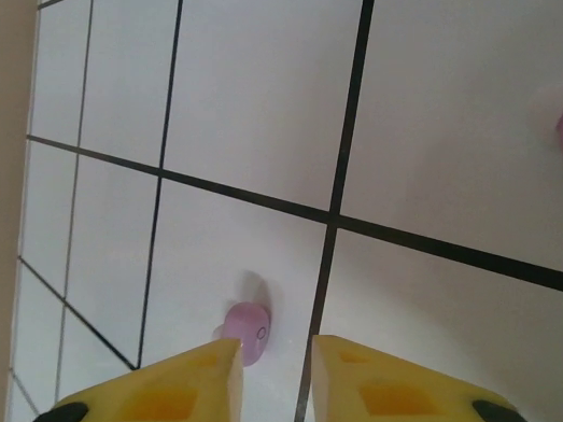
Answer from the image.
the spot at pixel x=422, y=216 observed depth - 11.0 cm
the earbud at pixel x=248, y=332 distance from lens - 14.2 cm
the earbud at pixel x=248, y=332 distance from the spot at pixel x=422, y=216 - 6.9 cm
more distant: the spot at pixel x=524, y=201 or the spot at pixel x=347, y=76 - the spot at pixel x=347, y=76
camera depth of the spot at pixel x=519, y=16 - 9.4 cm
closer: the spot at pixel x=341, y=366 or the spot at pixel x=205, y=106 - the spot at pixel x=341, y=366
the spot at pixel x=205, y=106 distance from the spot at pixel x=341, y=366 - 12.7 cm
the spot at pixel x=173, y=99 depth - 18.8 cm
